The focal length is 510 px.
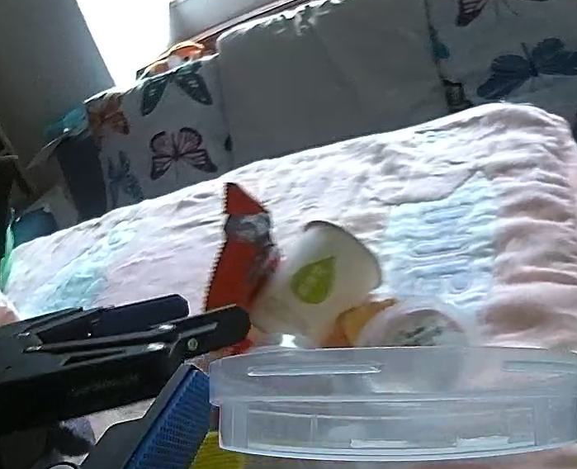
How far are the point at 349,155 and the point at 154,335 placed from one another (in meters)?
0.416

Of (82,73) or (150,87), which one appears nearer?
(150,87)

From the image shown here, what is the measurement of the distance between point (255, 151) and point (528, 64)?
720mm

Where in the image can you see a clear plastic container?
(399, 400)

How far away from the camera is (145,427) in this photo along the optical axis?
0.092 metres

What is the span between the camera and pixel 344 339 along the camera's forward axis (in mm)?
323

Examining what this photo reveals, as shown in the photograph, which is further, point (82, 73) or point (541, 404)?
point (82, 73)

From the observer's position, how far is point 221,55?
4.386 ft

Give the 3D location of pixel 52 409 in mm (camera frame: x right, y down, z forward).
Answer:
(-89, 62, 165)

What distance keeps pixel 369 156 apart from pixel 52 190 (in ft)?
5.617

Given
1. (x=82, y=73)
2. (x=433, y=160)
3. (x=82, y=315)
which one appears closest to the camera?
(x=82, y=315)

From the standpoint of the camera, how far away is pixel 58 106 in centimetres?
183.7

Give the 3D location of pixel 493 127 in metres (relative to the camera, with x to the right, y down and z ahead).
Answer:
(0.205, -0.110, 0.480)

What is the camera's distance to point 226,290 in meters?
0.290

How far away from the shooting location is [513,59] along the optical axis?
0.987 meters

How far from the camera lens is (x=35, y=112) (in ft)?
6.202

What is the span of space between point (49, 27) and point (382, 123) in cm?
135.3

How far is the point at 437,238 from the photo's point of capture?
0.384m
